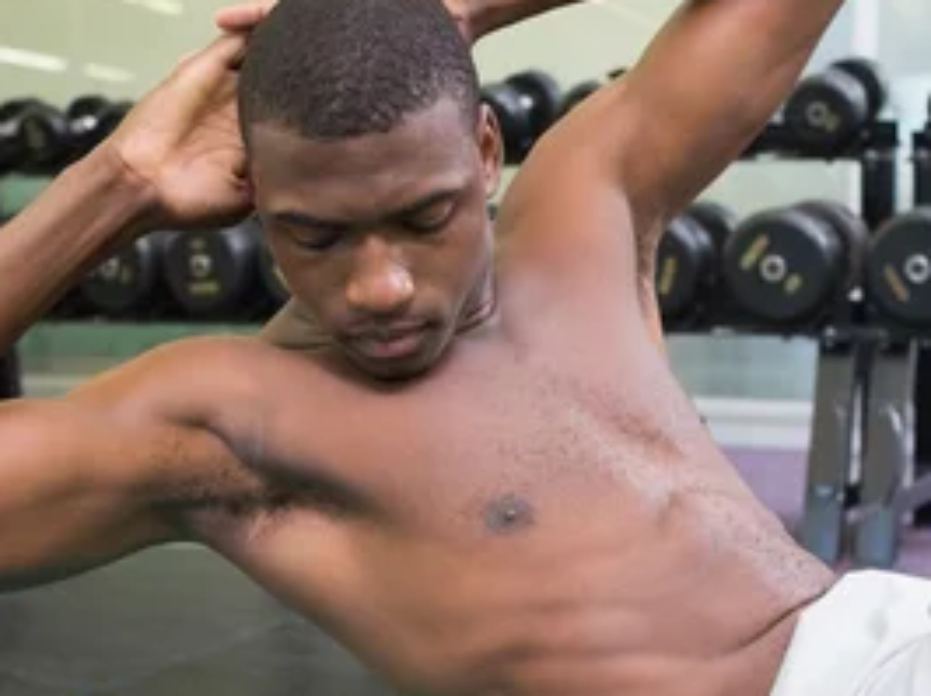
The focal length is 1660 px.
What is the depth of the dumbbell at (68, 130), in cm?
543.0
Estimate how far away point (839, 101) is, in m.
4.375
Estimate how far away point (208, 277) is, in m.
4.664
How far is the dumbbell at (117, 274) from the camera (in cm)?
480.9
